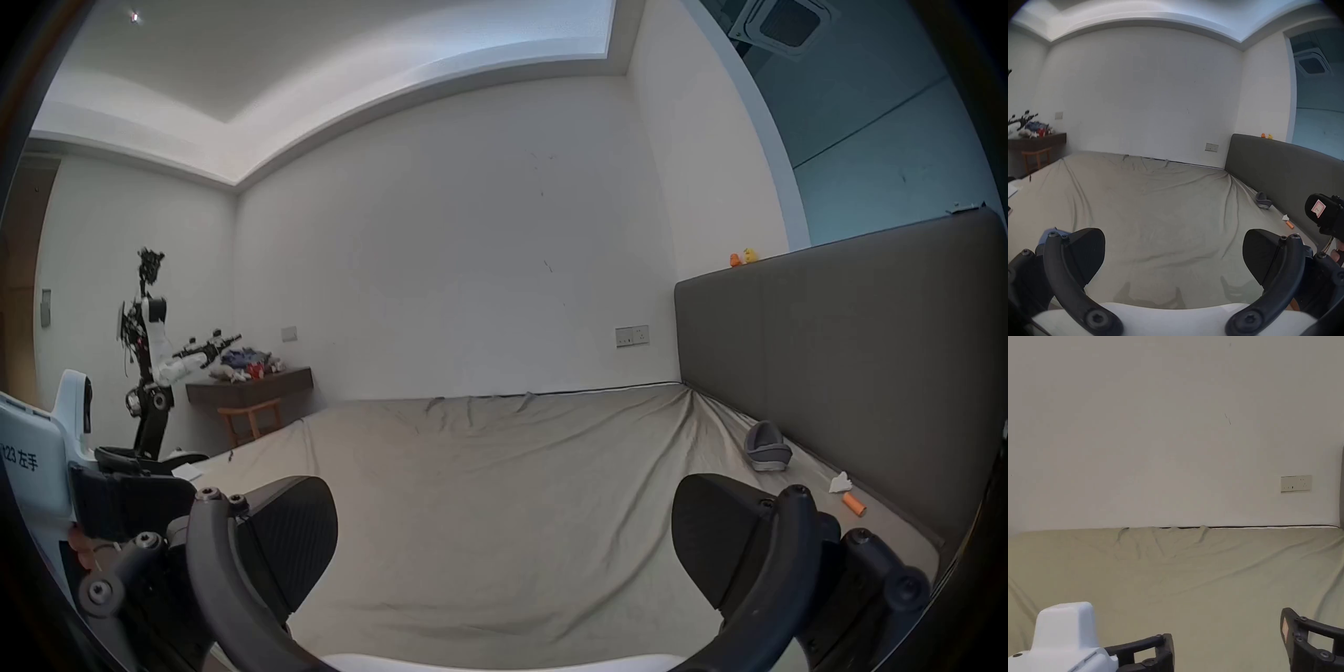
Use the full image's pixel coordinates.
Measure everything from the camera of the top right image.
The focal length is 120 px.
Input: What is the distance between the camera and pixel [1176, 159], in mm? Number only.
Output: 1567
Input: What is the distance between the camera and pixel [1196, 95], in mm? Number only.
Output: 1343
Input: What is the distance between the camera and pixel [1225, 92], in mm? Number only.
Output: 1355
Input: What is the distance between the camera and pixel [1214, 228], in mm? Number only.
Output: 533
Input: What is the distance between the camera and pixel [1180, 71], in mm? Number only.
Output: 1224
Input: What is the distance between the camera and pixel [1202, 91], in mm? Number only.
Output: 1331
